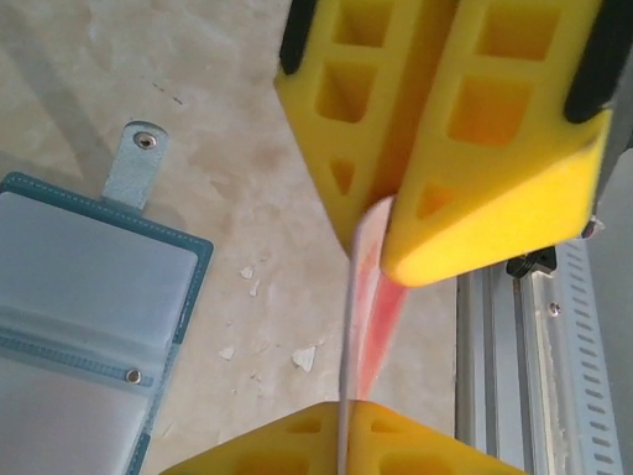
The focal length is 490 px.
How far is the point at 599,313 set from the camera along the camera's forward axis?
387mm

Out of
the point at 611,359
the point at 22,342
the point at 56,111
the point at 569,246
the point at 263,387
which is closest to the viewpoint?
the point at 22,342

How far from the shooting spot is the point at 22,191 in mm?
239

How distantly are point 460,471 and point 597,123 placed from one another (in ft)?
0.166

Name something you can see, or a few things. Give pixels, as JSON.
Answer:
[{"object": "thin red-and-white plastic credit card", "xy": [369, 302]}]

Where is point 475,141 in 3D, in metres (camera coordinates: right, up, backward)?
(0.027, 0.016, -0.081)

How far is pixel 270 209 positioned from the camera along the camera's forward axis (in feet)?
0.988

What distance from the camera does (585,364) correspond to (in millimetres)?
353

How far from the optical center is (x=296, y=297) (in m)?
0.280

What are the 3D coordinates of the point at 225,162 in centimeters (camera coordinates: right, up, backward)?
(-5.6, 4.6, -30.4)

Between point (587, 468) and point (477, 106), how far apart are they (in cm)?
32.8

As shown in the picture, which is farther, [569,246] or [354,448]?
[569,246]

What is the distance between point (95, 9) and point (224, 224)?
16.7cm

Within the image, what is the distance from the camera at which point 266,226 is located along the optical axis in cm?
29.4

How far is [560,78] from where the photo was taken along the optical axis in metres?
0.066

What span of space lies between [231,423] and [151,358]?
0.163 feet

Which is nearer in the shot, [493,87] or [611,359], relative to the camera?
[493,87]

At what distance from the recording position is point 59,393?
203 millimetres
